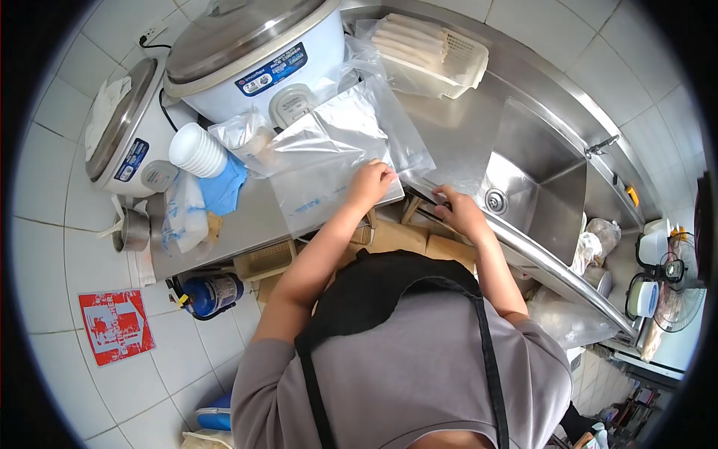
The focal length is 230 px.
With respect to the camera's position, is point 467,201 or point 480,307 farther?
point 467,201

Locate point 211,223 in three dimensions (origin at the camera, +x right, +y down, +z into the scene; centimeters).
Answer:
(-38.7, -1.8, 49.4)

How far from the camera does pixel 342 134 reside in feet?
1.537

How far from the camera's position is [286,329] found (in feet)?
0.956

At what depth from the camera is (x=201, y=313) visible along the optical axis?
2.119 ft

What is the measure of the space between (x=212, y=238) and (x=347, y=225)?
14.65 inches

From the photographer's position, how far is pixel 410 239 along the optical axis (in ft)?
4.339

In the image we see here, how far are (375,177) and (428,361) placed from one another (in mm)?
325

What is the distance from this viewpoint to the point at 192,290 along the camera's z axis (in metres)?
0.652

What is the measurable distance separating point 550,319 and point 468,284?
1.118 metres

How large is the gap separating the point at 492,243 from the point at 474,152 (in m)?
0.292

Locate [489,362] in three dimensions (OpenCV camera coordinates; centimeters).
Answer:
(12.5, 13.0, 17.4)

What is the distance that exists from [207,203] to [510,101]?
996mm

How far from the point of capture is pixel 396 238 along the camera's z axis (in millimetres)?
1311

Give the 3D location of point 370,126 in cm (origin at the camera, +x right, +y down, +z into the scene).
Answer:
(1.6, -22.8, 47.1)

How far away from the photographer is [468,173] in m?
0.526

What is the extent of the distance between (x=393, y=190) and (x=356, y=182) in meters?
0.094

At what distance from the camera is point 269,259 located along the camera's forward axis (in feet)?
3.670

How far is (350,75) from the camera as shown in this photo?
50.8 centimetres
